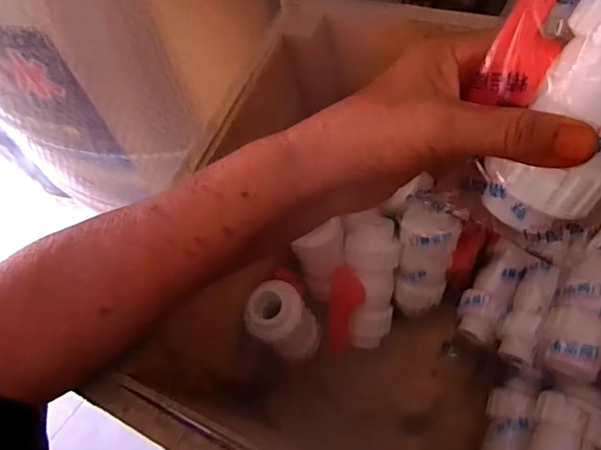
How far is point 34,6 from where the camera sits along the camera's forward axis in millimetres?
434

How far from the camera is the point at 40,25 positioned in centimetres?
45.3

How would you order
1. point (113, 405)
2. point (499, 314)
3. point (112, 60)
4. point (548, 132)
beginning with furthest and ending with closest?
point (112, 60), point (499, 314), point (113, 405), point (548, 132)

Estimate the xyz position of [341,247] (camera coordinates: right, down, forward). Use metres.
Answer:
(0.038, 0.021, 0.452)

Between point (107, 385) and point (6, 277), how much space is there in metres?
0.077

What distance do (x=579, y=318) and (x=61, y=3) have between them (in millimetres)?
502

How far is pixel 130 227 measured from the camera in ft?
0.752

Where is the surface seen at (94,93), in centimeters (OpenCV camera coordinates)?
(-23.3, -14.9, 55.0)

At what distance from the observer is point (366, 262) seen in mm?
435

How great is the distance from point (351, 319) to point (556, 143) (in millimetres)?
291

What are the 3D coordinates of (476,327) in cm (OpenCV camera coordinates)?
(15.9, 9.2, 43.9)

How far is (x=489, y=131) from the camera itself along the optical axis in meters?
0.188

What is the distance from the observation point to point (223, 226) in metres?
0.225

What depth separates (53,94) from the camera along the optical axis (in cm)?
44.1

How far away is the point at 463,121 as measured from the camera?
0.626 ft

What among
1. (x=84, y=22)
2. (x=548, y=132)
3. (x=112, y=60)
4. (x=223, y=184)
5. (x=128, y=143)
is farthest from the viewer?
(x=128, y=143)

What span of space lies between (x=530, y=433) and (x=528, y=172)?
26.1 cm

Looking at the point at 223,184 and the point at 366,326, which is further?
the point at 366,326

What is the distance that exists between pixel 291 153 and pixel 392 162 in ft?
0.146

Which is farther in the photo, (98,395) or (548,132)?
(98,395)

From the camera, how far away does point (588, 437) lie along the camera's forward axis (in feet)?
1.122

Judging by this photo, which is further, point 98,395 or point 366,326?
point 366,326

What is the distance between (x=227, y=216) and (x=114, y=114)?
423mm
